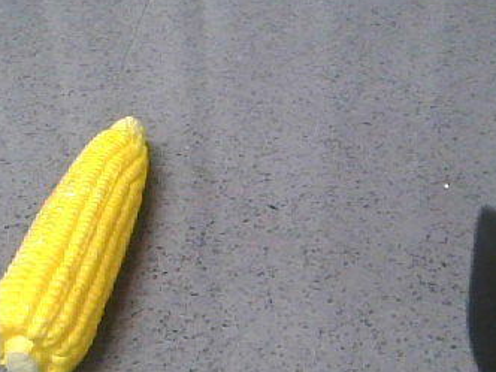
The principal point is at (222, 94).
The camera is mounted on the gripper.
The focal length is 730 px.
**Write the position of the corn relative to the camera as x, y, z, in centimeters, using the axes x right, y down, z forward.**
(-7.6, 8.9, 33.2)

